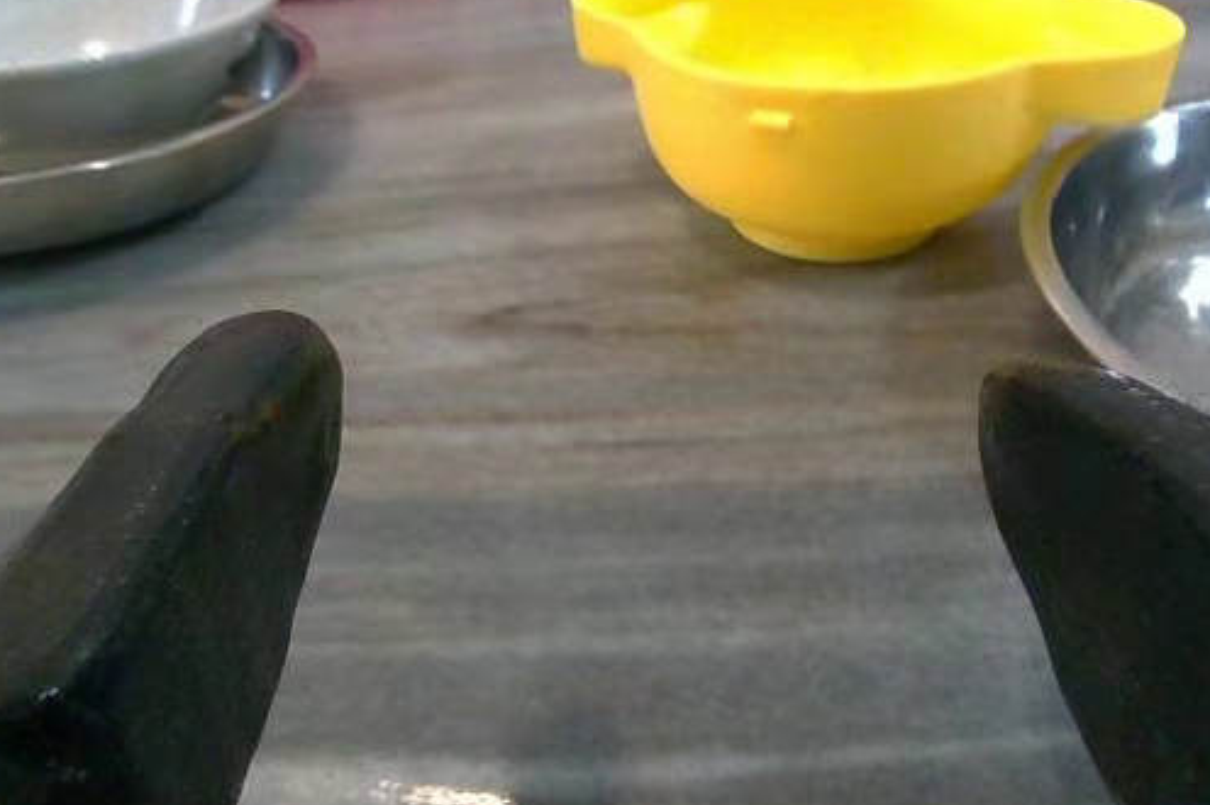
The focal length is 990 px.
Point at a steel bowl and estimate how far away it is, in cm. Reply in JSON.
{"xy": [1196, 240], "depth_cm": 21.9}
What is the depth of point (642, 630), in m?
0.162
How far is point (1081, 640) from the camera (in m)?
0.082
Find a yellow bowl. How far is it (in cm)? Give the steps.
Pixel: (845, 96)
Edge pixels: (642, 118), (1170, 78)
Span in the image = sqrt((1170 - 642)^2 + (118 - 78)^2) = 530 px
Actual span: about 11.2 cm
Depth = focal length * actual span / span in the image = 990 * 11.2 / 530 = 20.9 cm
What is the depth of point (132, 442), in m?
0.072
